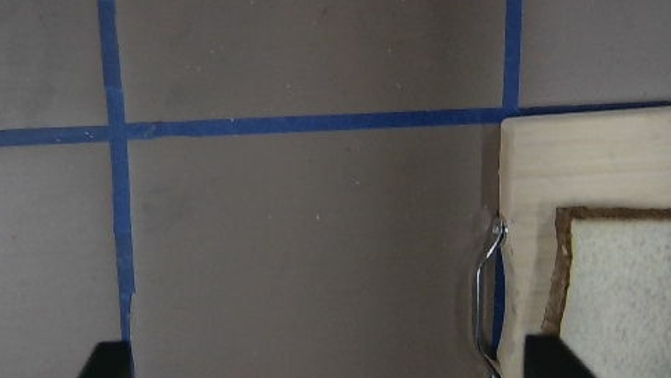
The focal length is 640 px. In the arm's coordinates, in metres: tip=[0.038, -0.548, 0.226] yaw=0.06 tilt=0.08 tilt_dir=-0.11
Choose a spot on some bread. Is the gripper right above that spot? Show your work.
Bread: at (634, 274)
Spot straight below the gripper: (264, 169)
Gap right in the picture: about 0.221 m
Gap up in the picture: about -0.070 m
Picture right, in the arm's axes = (cos(yaw), sin(yaw)) = (cos(0.06), sin(0.06)) = (0.998, 0.060)
Picture up, in the arm's axes = (-sin(yaw), cos(yaw)) = (-0.060, 0.998)
Move = gap right * picture right + gap up * picture up = 0.221 * (0.998, 0.060) + (-0.070) * (-0.060, 0.998) = (0.225, -0.057) m
Target = tip + move = (0.038, -0.548) + (0.225, -0.057) = (0.263, -0.605) m
Length of the move = sqrt(0.225^2 + (-0.057)^2) = 0.232 m
Lined up (within 0.02 m)? 0.232 >= 0.02, so no
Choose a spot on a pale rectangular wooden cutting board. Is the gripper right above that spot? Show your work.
Pale rectangular wooden cutting board: at (627, 157)
Spot straight below the gripper: (264, 169)
Gap right in the picture: about 0.218 m
Gap up in the picture: about 0.001 m
Picture right, in the arm's axes = (cos(yaw), sin(yaw)) = (cos(0.06), sin(0.06)) = (0.998, 0.060)
Picture up, in the arm's axes = (-sin(yaw), cos(yaw)) = (-0.060, 0.998)
Move = gap right * picture right + gap up * picture up = 0.218 * (0.998, 0.060) + 0.001 * (-0.060, 0.998) = (0.218, 0.014) m
Target = tip + move = (0.038, -0.548) + (0.218, 0.014) = (0.256, -0.534) m
Length of the move = sqrt(0.218^2 + 0.014^2) = 0.218 m
Lined up (within 0.02 m)? 0.218 >= 0.02, so no
